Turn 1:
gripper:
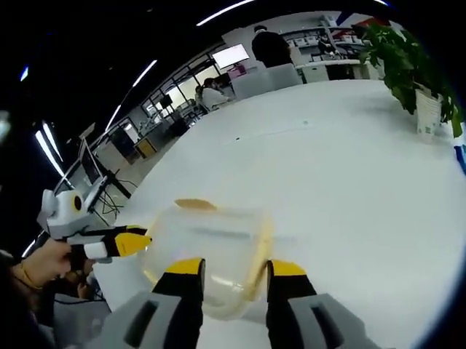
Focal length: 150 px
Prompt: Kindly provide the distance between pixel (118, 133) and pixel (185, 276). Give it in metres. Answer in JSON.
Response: {"answer_m": 6.75}

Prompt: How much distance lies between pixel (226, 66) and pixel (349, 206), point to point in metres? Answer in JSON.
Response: {"answer_m": 2.98}

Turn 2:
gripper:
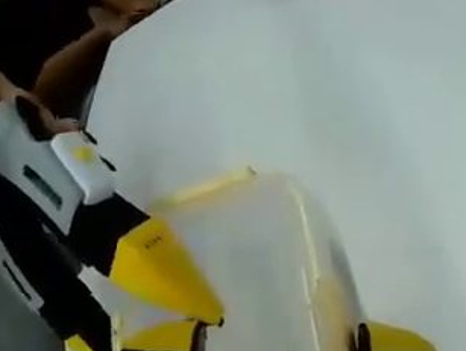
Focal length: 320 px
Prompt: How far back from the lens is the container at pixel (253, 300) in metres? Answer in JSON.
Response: {"answer_m": 0.18}

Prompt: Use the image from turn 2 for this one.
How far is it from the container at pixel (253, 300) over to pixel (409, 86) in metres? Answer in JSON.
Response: {"answer_m": 0.19}

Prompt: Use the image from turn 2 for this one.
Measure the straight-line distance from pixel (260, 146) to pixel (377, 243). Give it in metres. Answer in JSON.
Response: {"answer_m": 0.12}

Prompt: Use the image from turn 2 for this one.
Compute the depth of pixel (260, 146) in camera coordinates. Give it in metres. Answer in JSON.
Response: {"answer_m": 0.25}

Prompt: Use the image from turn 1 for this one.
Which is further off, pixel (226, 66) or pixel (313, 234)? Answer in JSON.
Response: {"answer": "pixel (226, 66)"}

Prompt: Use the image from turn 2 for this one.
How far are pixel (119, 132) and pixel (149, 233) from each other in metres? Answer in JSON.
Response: {"answer_m": 0.27}

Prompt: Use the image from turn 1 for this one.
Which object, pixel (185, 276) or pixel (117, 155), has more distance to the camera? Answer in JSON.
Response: {"answer": "pixel (117, 155)"}

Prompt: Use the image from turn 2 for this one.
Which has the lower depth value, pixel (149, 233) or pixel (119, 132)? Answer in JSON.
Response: {"answer": "pixel (149, 233)"}

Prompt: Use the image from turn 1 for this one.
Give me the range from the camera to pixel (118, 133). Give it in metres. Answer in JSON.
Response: {"answer_m": 4.55}

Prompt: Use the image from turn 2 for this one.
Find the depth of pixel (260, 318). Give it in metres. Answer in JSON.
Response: {"answer_m": 0.17}

